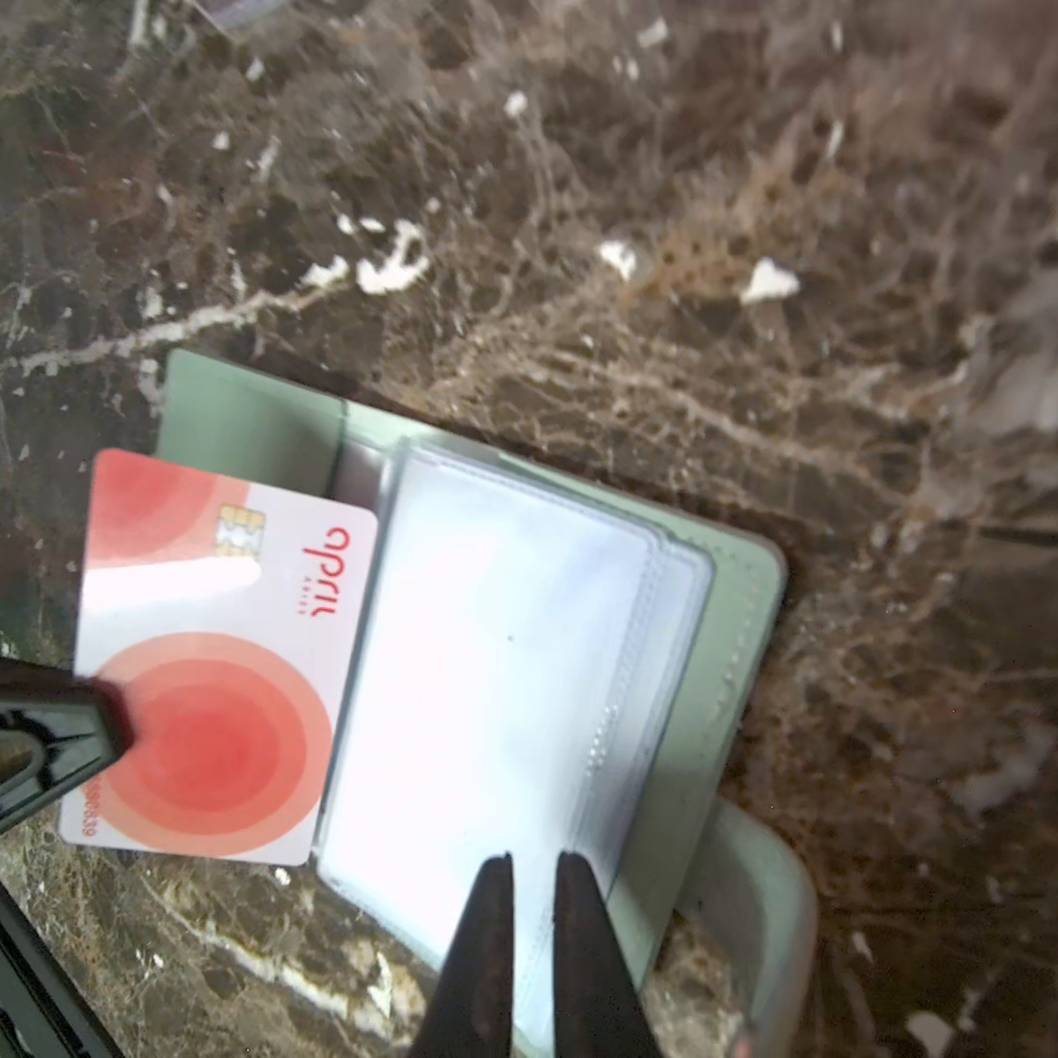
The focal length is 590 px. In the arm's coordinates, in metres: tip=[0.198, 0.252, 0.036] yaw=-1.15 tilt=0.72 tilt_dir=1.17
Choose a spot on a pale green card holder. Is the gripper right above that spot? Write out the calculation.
Pale green card holder: pixel (255, 428)
Where the gripper would land: (569, 845)
Error right in the picture: about -0.078 m
Error up in the picture: about 0.080 m
Picture right, in the arm's axes = (cos(yaw), sin(yaw)) = (cos(-1.15), sin(-1.15)) = (0.408, -0.913)
Picture up, in the arm's axes = (-sin(yaw), cos(yaw)) = (0.913, 0.408)
Move = error right * picture right + error up * picture up = -0.078 * (0.408, -0.913) + 0.080 * (0.913, 0.408) = (0.041, 0.104) m
Target = tip + move = (0.198, 0.252) + (0.041, 0.104) = (0.239, 0.356) m
Length of the move = sqrt(0.041^2 + 0.104^2) = 0.112 m
Lined up (within 0.02 m)? 0.112 >= 0.02, so no
